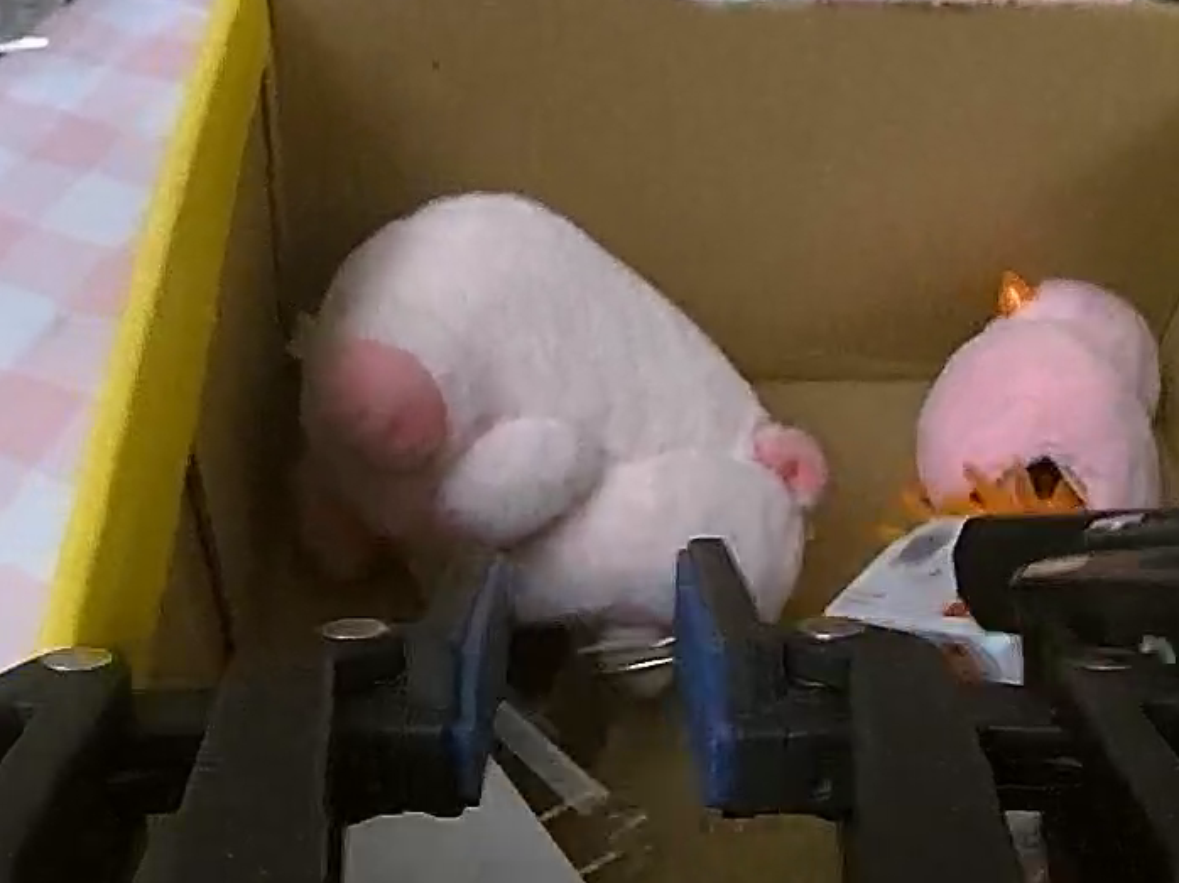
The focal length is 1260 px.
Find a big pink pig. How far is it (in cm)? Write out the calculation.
Location: (543, 414)
Opposite edges: (298, 347), (823, 492)
Span in the image = sqrt((823 - 298)^2 + (492 - 347)^2) = 545 px
Actual span ≈ 10.4 cm
Depth = focal length * actual span / span in the image = 1260 * 10.4 / 545 = 24.0 cm
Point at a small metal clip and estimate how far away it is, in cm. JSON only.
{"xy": [630, 654], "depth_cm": 23.2}
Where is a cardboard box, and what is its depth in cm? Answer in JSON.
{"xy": [762, 102], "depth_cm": 26.1}
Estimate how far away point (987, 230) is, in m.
0.29
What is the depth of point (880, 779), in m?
0.08
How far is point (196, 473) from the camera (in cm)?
17.4
